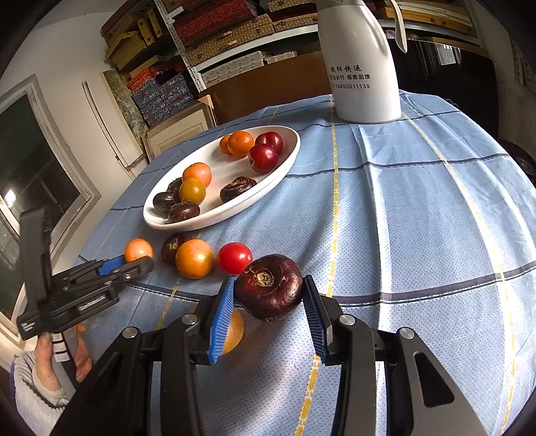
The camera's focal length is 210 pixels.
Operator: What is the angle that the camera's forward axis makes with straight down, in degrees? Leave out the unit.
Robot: 50
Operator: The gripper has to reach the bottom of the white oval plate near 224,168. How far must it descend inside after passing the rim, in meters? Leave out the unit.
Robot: 0.03
